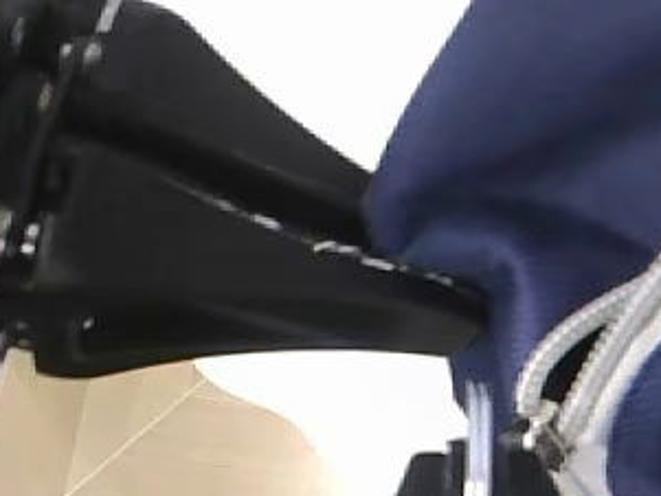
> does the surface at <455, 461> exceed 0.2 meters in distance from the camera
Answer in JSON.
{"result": false}
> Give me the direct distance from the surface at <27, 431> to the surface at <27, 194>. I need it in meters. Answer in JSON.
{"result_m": 1.401}
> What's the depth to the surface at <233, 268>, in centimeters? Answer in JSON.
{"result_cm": 16.9}
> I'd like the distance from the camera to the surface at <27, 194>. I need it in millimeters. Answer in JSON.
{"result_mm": 169}
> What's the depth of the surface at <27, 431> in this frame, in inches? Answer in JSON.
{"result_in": 59.1}
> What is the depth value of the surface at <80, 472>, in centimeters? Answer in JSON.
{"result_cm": 143.6}
